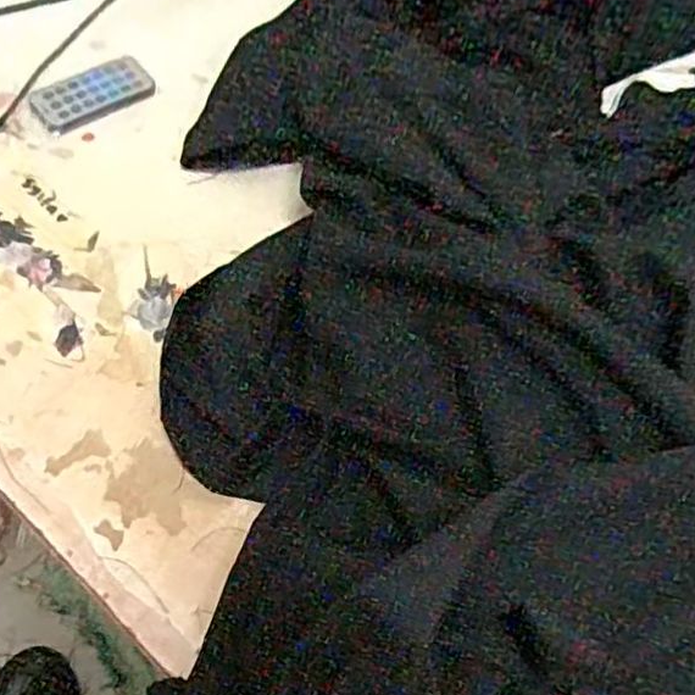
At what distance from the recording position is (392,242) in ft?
1.555

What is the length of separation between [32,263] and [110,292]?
54 mm

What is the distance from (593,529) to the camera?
40.4cm

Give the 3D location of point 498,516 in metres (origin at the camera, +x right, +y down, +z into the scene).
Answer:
(0.079, 0.095, 0.410)

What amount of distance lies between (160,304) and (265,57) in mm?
199

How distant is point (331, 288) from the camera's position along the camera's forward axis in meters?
0.457

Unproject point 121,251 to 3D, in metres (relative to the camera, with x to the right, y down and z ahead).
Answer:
(-0.149, -0.055, 0.504)

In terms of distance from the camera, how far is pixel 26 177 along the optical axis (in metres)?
0.526

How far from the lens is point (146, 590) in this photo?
37.2 centimetres

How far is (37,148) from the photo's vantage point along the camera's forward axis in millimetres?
541

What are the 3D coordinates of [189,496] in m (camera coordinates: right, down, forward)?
(-0.089, 0.085, 0.405)

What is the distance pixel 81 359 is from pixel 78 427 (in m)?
0.048

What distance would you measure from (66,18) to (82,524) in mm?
412

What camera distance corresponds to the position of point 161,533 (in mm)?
393

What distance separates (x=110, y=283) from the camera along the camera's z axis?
0.488 meters

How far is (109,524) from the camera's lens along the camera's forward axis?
393 millimetres
